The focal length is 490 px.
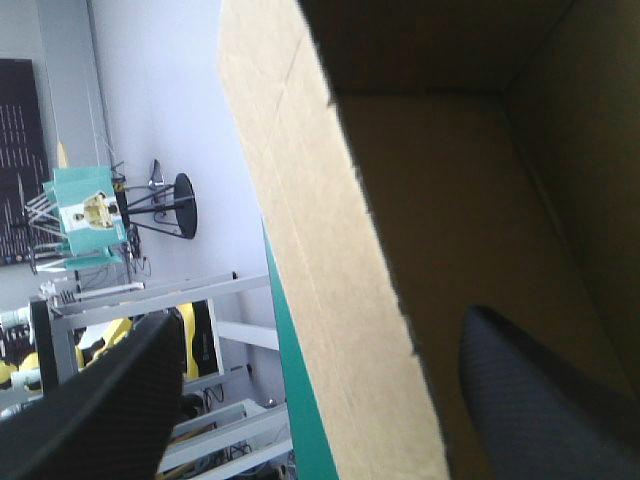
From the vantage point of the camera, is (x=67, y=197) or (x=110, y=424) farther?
(x=67, y=197)

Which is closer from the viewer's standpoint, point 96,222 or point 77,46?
point 96,222

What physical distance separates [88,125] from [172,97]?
213.6 cm

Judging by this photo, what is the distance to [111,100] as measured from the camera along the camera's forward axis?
5255 mm

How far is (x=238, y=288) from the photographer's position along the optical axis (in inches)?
88.18

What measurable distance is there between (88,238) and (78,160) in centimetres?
247.6

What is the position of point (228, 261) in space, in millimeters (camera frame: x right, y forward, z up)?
(-582, 3256, -302)

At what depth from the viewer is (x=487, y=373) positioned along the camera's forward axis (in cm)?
10.3

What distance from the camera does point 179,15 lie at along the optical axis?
3.472 meters

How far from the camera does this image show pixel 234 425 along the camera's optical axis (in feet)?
7.012

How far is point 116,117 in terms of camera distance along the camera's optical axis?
5223mm

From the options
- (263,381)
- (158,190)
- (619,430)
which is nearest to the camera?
(619,430)

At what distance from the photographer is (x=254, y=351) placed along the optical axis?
295.5 cm

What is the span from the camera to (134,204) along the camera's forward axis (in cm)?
416.8

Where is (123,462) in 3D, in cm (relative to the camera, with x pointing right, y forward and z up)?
(-3.4, 8.8, -4.4)

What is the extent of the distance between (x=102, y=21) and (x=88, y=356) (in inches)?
140.79

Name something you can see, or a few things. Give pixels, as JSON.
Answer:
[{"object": "box", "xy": [330, 281]}]

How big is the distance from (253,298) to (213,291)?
0.804 metres
